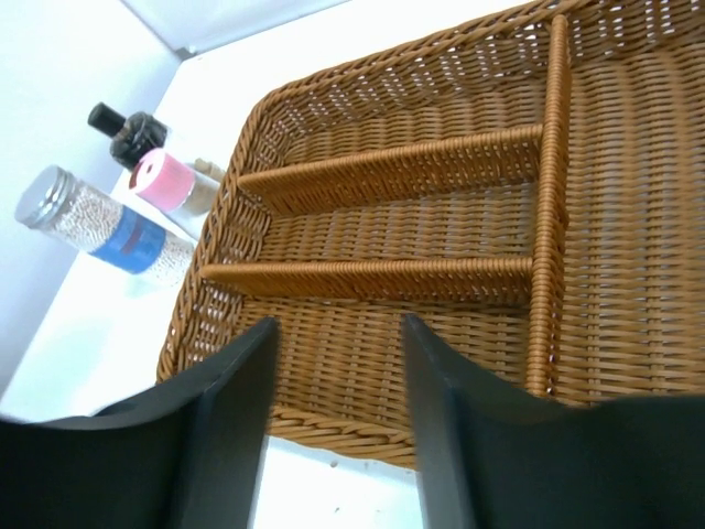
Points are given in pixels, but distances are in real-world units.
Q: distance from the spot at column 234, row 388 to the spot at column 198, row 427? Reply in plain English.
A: Around 20 mm, point to point.
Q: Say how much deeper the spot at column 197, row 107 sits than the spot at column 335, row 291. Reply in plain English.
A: Approximately 320 mm.
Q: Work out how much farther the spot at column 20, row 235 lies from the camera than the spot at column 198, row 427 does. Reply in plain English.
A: Something like 548 mm.
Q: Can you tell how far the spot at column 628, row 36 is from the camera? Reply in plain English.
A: About 277 mm from the camera.
